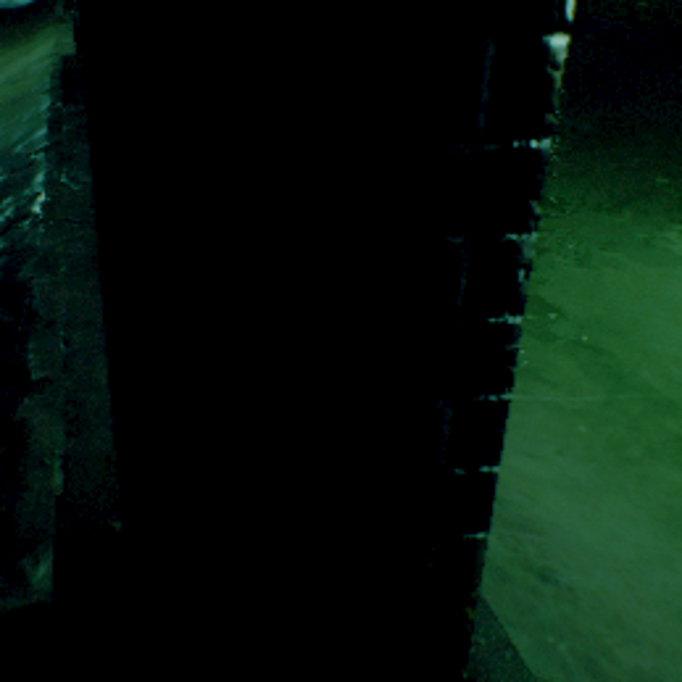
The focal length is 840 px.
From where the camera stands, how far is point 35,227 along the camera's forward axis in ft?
10.6

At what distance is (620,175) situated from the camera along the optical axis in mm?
5888

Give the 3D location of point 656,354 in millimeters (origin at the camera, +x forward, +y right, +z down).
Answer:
(3602, 1233, 27)

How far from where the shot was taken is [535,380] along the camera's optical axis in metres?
3.04

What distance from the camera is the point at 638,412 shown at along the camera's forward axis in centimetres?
293

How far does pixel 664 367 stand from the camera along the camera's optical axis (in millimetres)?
3507

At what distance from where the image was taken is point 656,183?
5.55 meters

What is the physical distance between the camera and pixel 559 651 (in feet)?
5.50

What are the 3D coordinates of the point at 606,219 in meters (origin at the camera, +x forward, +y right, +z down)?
(5.06, 1.49, -0.73)

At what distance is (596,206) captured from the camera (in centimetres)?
527

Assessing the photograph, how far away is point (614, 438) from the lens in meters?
2.76

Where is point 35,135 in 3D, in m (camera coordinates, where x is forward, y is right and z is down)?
(4.68, -1.81, -1.22)
